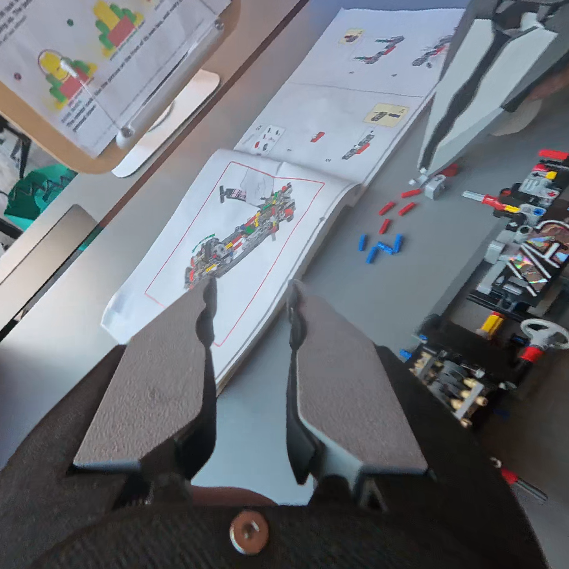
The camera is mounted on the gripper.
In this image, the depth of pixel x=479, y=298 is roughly 21.3cm.
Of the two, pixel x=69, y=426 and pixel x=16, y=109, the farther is pixel x=16, y=109.
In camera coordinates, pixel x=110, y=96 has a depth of 38.5cm.
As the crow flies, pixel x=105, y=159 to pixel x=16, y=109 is 9.6cm.
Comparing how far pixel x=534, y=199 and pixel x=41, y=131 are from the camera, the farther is pixel x=41, y=131.
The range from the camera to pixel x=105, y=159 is 39.3cm.
